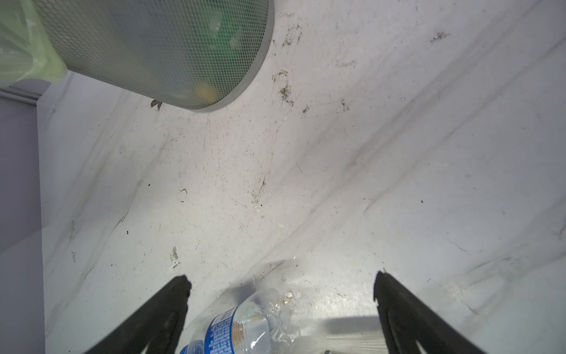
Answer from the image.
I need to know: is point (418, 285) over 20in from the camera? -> no
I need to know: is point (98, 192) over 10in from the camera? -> yes
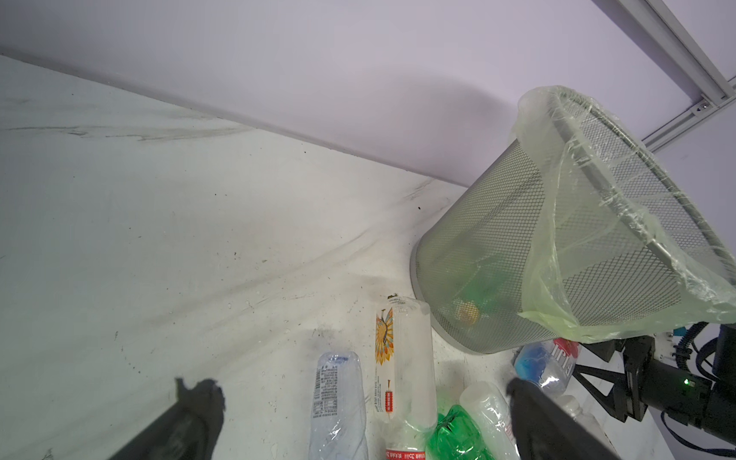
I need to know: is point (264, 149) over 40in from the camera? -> no
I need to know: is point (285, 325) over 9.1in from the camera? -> yes
